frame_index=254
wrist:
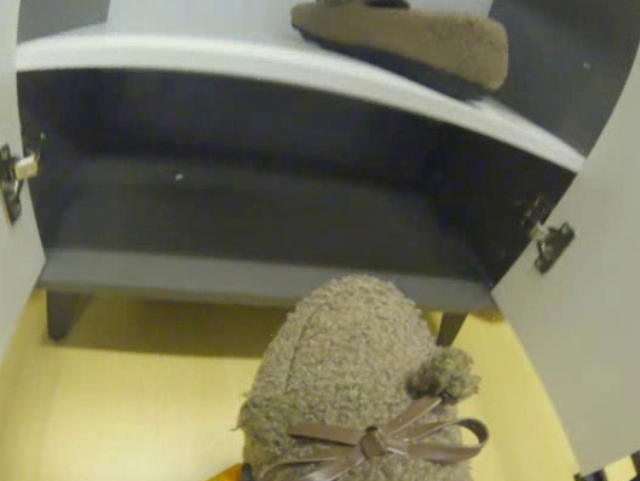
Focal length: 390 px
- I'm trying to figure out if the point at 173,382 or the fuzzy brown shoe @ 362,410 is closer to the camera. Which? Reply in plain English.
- The nearer one is the fuzzy brown shoe @ 362,410.
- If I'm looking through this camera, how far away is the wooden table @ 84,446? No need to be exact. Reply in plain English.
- Its depth is about 11 inches.
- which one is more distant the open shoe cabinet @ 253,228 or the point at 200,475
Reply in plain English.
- The open shoe cabinet @ 253,228.
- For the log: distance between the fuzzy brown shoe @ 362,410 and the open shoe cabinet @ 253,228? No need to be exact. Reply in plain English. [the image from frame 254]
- Straight line: 13 inches.
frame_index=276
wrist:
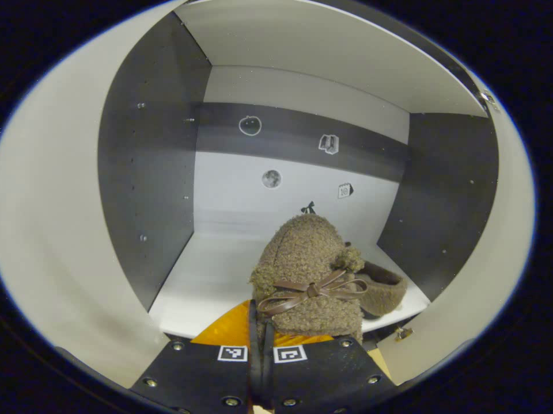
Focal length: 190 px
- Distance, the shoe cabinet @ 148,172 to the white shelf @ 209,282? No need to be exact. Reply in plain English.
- I'd say 9 inches.
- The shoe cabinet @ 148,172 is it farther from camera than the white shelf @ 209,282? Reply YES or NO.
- NO.
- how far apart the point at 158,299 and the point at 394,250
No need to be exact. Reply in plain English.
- I get 21 inches.
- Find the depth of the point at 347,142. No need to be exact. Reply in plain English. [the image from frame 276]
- It's about 14 inches away.
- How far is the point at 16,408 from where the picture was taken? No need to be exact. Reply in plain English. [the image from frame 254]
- It's about 11 inches away.
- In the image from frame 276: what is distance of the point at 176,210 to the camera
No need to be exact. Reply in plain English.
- It's 11 inches away.
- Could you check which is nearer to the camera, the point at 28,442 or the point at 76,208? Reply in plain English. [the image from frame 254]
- It's the point at 28,442.
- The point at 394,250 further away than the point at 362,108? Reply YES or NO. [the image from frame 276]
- YES.
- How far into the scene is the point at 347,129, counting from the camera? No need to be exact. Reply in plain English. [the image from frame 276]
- 14 inches or so.
